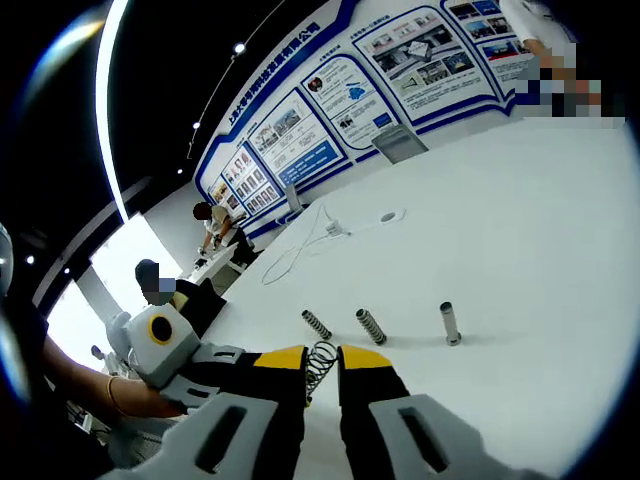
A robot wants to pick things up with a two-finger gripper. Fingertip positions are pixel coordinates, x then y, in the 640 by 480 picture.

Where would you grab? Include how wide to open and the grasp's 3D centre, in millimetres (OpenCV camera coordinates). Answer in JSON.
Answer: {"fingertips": [[360, 337], [384, 319]], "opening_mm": 36, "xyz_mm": [56, 93, 225]}

